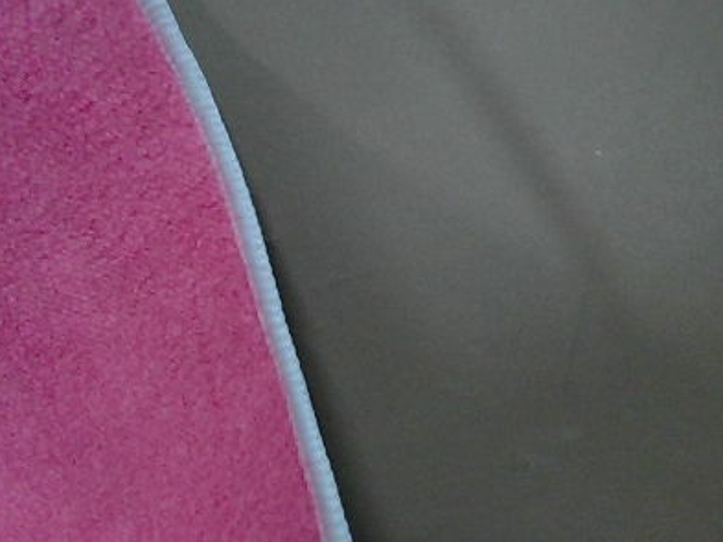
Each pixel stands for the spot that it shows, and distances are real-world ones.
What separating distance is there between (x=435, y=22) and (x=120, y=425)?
0.130m

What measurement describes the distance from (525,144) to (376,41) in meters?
0.045

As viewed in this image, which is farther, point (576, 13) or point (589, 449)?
point (589, 449)

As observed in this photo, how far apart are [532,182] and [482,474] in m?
0.078

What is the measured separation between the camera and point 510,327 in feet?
0.727

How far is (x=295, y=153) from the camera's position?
21.2 centimetres

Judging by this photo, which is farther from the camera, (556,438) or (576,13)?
(556,438)

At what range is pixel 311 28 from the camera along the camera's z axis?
0.206 metres

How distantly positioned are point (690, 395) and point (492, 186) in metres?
0.076

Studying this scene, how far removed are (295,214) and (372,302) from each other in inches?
1.19

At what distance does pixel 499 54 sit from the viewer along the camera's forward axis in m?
0.208

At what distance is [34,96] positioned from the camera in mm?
204

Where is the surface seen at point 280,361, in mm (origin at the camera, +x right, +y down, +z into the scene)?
(-21, 23, 216)

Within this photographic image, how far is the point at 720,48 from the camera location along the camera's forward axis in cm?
21.0

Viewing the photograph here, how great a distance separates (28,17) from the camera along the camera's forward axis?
0.656ft

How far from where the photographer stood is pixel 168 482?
8.80 inches

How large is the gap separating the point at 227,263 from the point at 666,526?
13.6cm

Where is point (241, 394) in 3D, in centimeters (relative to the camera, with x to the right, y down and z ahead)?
(-3.1, 3.2, 21.9)

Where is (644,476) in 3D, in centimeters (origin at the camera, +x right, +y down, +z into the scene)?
(7.4, 5.4, 23.1)

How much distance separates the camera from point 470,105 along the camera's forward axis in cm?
21.1
